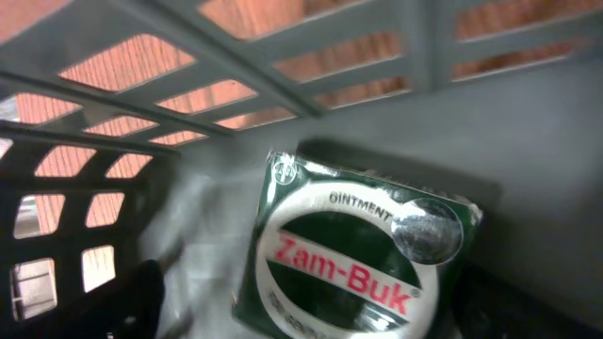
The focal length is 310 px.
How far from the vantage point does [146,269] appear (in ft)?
0.291

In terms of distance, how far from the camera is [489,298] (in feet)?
0.241

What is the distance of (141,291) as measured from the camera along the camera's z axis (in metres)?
0.086

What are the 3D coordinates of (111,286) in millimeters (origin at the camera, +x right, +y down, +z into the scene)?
(-48, 29, 76)

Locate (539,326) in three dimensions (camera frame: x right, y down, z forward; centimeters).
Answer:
(4.8, 3.2, 6.1)

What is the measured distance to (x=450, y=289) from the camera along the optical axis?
8.6cm

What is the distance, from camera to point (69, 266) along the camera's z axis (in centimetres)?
12.5

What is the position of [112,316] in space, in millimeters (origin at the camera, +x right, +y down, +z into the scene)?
(-47, 36, 75)

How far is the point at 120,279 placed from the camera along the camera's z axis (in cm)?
8.0

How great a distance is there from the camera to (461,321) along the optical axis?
8.6cm

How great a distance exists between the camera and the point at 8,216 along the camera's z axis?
0.104 metres

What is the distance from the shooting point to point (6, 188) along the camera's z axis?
0.101 metres
